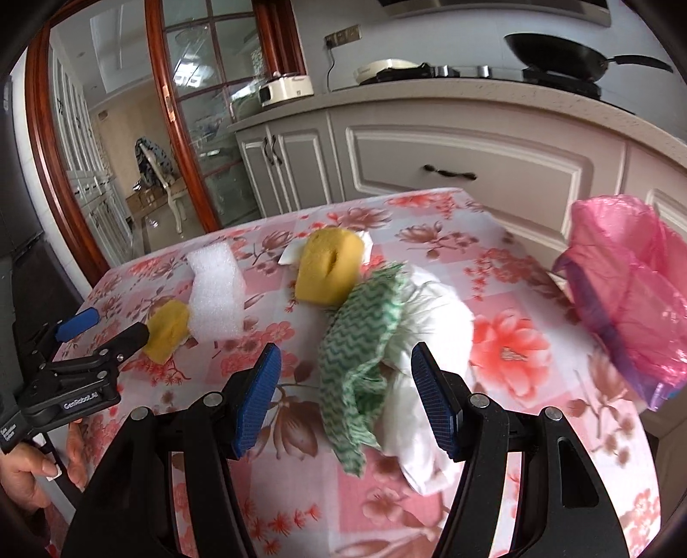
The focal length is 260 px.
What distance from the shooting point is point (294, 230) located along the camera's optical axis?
14.94 inches

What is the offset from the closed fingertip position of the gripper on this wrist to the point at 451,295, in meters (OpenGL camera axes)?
(0.059, 0.030, -0.014)

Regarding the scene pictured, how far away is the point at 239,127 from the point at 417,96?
3.117 feet

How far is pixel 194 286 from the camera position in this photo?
0.24 metres

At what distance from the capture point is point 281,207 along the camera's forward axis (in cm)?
120.2

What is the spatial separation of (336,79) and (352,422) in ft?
5.20

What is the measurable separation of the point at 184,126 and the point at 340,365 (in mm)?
1532

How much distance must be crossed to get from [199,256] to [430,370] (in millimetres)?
255

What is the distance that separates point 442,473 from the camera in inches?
4.13

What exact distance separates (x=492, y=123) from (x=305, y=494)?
1.907 feet

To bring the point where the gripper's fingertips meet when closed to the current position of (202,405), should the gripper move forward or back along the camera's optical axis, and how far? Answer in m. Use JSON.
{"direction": "back", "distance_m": 0.058}

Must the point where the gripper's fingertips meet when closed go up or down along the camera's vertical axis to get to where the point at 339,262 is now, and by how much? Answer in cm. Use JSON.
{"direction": "up", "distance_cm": 5.4}

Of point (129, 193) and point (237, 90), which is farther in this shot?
point (129, 193)

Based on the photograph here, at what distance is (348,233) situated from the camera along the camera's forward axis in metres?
0.22

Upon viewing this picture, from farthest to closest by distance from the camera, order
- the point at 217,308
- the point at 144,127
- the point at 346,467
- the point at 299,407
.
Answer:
the point at 144,127 → the point at 217,308 → the point at 299,407 → the point at 346,467

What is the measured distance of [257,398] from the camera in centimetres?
8.9

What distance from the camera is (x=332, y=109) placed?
24.92 inches

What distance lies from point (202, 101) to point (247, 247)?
4.483ft

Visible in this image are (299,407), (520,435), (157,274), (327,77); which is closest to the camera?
(520,435)

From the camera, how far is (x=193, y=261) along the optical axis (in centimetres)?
25.3

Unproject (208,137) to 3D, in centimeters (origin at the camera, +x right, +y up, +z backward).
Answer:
(-78.4, 83.2, -120.1)

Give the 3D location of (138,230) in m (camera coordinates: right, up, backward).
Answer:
(-3.129, 0.804, -3.053)

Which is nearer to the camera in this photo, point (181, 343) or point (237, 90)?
point (181, 343)

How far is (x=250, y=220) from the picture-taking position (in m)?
1.63

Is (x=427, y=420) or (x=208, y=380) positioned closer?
(x=427, y=420)

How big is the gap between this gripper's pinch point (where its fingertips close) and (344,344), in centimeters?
1.9

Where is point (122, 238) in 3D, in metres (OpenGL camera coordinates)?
(-2.388, 0.483, -2.066)
